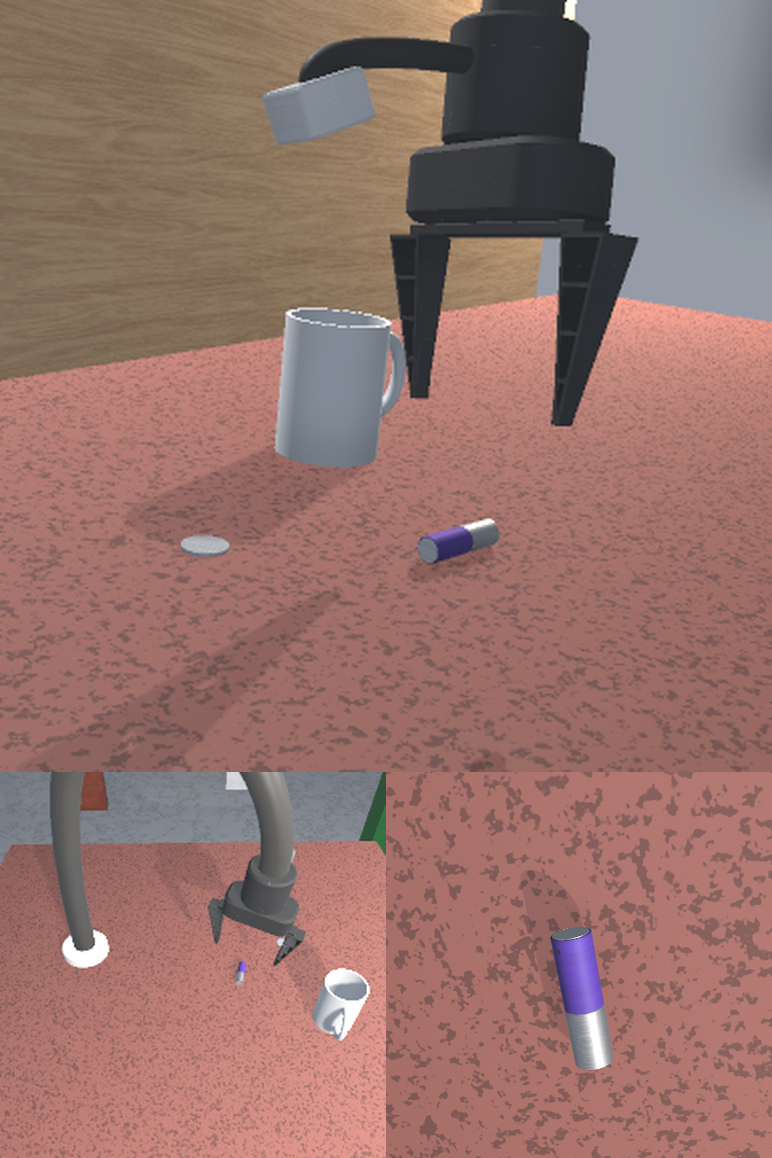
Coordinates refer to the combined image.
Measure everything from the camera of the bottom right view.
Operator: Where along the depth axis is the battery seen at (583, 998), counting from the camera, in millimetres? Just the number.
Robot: 207
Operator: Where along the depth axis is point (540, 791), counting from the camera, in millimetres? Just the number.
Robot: 198
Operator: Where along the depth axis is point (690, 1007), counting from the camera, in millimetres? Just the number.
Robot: 219
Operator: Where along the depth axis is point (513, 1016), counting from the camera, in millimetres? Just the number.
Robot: 229
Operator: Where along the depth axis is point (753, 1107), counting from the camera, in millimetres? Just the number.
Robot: 231
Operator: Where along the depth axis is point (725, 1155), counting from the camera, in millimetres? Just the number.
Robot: 241
